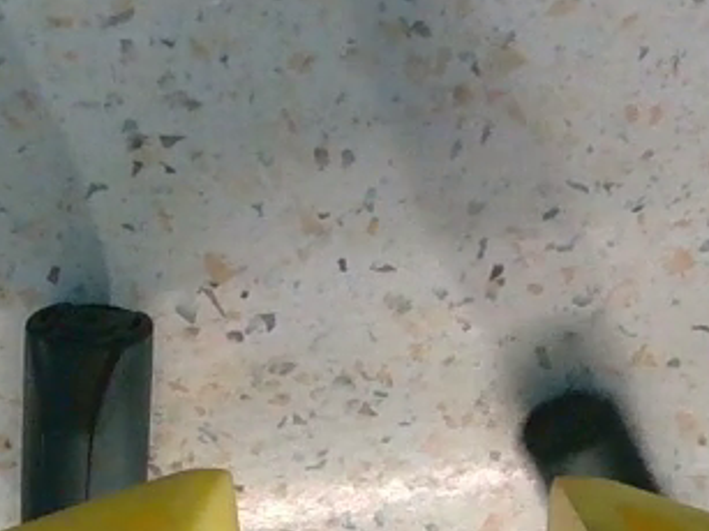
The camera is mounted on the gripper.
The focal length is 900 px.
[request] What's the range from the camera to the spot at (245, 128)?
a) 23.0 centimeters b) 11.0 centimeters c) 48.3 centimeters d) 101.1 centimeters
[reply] b
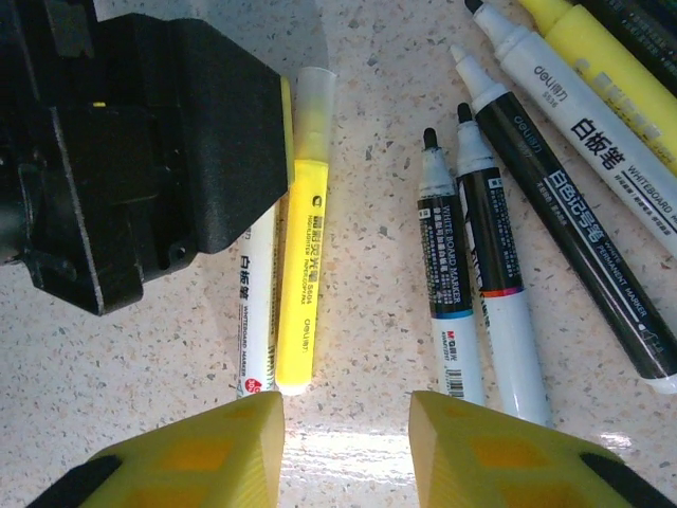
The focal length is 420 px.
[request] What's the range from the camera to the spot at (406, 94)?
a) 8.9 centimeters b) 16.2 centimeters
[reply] b
